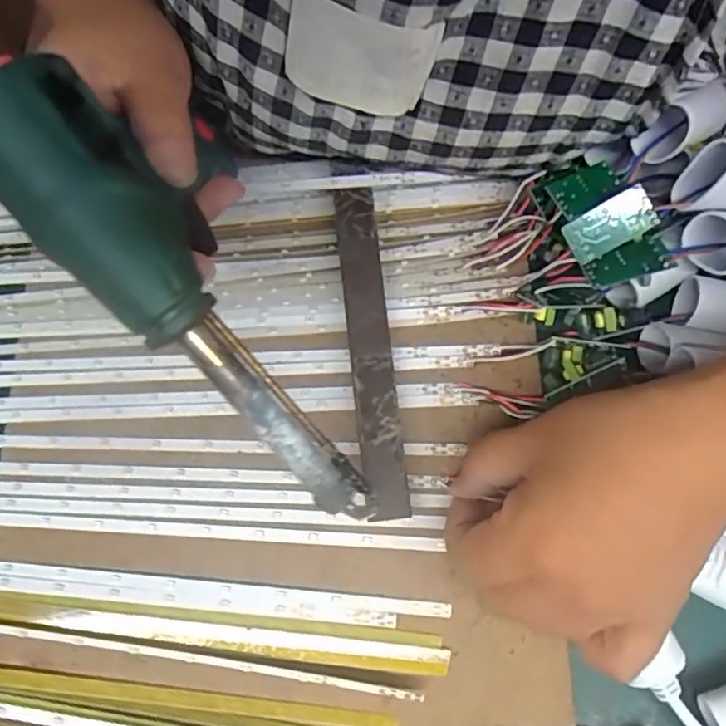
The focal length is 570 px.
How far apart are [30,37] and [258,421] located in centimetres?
117.7

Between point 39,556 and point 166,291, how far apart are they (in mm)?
171

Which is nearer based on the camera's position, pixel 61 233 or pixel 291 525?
pixel 61 233

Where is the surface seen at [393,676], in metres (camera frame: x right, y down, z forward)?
(0.013, 0.137, 0.249)

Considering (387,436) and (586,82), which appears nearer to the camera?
(586,82)

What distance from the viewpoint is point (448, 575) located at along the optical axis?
10.26 inches

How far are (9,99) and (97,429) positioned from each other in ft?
0.544

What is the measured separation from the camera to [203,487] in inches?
10.69

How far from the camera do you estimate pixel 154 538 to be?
0.266 meters

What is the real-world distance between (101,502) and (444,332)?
0.612 ft

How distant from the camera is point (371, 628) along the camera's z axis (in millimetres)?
255

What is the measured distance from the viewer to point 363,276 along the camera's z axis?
0.276 meters

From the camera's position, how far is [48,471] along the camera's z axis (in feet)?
0.901

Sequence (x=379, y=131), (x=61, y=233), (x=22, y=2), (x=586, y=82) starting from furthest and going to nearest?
(x=22, y=2) → (x=379, y=131) → (x=586, y=82) → (x=61, y=233)

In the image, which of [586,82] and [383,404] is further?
[383,404]

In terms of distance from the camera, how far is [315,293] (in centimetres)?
29.2

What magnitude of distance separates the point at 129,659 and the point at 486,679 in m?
0.158

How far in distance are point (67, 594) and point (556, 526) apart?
8.53 inches

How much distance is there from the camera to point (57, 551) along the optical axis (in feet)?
0.877

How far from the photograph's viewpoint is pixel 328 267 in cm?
29.5

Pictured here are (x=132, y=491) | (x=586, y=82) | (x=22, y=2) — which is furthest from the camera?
(x=22, y=2)

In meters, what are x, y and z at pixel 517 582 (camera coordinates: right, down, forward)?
(0.058, 0.082, 0.211)

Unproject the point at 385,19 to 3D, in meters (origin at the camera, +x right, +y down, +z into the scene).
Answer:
(0.008, -0.118, 0.192)
